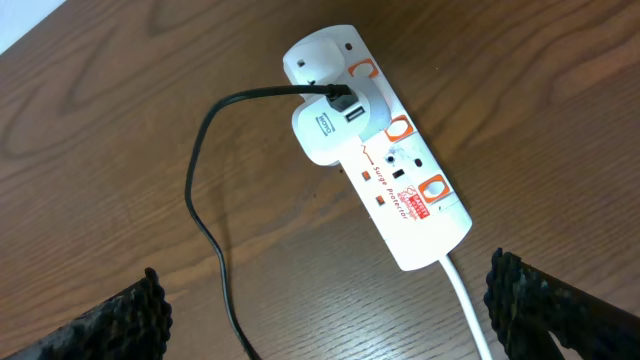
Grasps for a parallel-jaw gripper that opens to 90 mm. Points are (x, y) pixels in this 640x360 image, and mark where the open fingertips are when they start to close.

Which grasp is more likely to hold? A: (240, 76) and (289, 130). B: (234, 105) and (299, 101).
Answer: A

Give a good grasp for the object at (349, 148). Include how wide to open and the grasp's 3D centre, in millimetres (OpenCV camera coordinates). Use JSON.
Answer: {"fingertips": [[263, 129], [339, 65]], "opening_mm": 64, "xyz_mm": [-11, -52, 210]}

